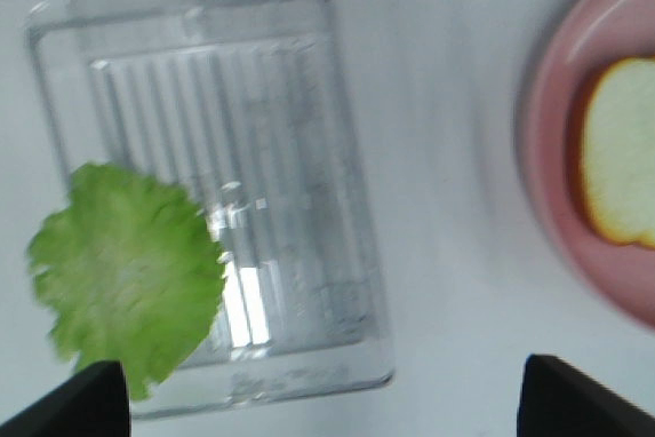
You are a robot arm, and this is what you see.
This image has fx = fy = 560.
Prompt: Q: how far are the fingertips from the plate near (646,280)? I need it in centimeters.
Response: It's 25.6 cm.

